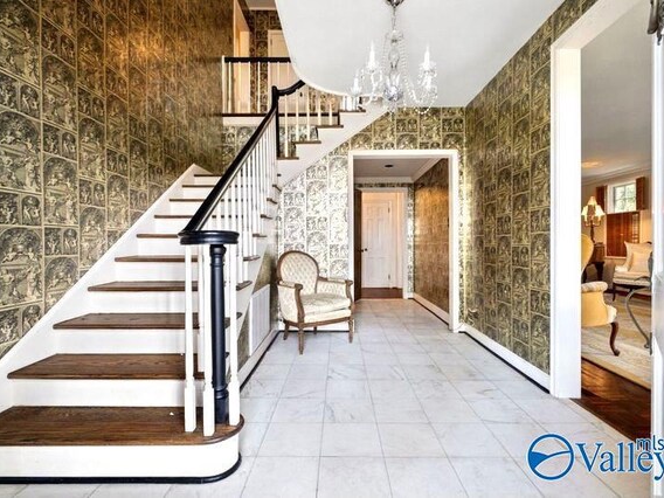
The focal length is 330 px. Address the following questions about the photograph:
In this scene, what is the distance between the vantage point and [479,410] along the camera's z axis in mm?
2187

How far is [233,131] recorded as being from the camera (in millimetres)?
4529

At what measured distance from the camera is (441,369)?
2.91m

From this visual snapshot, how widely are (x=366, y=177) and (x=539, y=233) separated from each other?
442 cm

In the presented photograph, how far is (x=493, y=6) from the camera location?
7.68 feet

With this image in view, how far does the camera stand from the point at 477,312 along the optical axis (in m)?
3.84

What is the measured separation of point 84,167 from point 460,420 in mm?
2910

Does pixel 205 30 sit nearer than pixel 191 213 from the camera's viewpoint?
No

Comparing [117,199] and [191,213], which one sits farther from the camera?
[191,213]

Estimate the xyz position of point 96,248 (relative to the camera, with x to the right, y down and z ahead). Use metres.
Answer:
(-1.65, 0.00, 2.35)

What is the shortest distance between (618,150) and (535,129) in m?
4.61

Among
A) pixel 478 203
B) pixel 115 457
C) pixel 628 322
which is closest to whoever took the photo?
pixel 115 457

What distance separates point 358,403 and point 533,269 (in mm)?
1745

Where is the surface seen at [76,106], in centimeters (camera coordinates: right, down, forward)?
(-162, -90, 213)

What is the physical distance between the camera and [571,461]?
171cm

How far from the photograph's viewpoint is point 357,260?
256 inches

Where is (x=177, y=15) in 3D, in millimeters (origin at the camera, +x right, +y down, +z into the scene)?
(-1577, -2374, 3410)

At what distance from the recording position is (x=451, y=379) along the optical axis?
107 inches

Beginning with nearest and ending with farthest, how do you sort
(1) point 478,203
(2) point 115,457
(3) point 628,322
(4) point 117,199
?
1. (2) point 115,457
2. (4) point 117,199
3. (1) point 478,203
4. (3) point 628,322

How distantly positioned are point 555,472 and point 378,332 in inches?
103

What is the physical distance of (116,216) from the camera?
255 cm

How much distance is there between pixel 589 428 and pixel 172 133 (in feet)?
13.3

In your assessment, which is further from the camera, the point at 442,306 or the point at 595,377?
the point at 442,306
